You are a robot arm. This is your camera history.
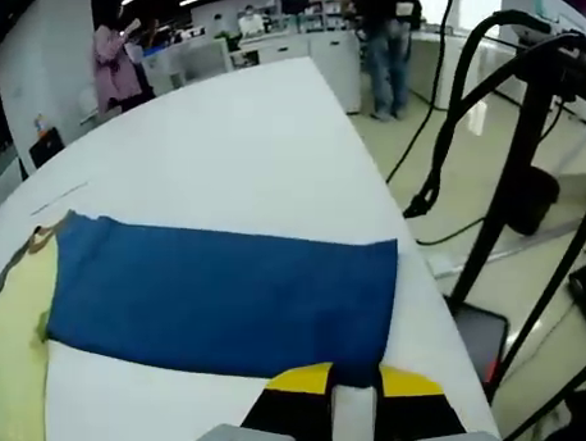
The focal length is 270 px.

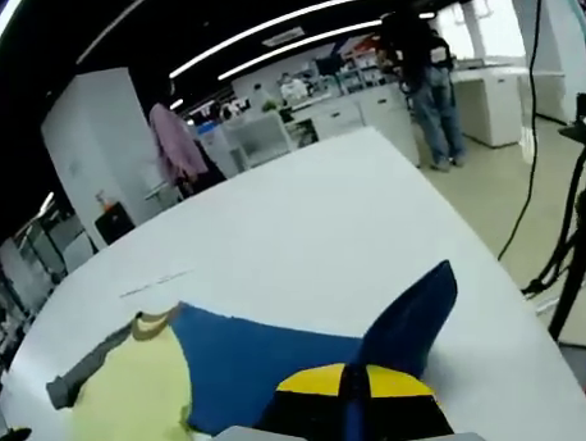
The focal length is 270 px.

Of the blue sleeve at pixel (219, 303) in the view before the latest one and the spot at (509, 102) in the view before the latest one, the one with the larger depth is the spot at (509, 102) in the view before the latest one.
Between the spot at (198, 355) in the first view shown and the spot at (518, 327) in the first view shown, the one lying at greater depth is the spot at (518, 327) in the first view shown.
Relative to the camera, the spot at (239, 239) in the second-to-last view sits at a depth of 20.0 centimetres.
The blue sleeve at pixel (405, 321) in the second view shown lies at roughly 12.0 centimetres from the camera.
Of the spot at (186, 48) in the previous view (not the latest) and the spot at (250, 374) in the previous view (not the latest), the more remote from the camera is the spot at (186, 48) in the previous view (not the latest).
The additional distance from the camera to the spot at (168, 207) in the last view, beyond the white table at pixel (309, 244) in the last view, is 250.1 centimetres.
